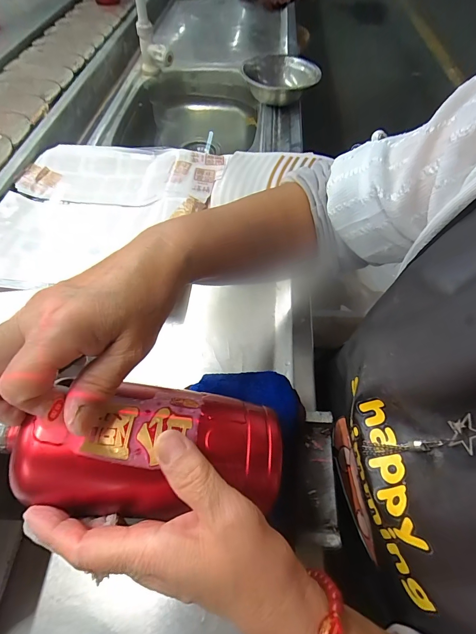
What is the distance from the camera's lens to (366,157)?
0.267 metres

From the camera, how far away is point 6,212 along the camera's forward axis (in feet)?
1.575

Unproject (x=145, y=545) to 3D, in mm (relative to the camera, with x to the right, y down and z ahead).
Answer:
(-47, 116, 164)

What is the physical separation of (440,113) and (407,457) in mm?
230

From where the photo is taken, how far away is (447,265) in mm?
210

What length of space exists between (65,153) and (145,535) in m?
0.637

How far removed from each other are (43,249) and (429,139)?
491 millimetres

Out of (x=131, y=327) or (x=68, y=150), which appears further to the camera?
(x=68, y=150)

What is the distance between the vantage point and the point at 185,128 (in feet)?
2.695

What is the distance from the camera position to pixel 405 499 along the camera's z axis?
0.194m

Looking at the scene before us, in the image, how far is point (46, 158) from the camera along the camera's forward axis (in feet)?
1.872

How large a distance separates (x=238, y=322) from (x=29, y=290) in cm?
23.5

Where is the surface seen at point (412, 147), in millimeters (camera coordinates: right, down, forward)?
(128, -124, 237)

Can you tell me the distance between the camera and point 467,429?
18.1 centimetres

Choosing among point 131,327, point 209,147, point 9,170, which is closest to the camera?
point 131,327

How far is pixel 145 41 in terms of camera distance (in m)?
0.817

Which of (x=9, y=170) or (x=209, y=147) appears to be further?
(x=209, y=147)

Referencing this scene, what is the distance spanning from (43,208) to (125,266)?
17.27 inches

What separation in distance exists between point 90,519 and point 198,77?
3.212 ft

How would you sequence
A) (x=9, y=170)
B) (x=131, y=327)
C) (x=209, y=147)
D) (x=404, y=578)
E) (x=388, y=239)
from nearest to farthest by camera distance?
(x=131, y=327), (x=404, y=578), (x=388, y=239), (x=9, y=170), (x=209, y=147)

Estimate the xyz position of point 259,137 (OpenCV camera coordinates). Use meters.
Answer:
(0.041, -0.340, 0.609)

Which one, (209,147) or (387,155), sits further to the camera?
(209,147)

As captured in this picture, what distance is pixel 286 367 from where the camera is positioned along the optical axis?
14.00 inches
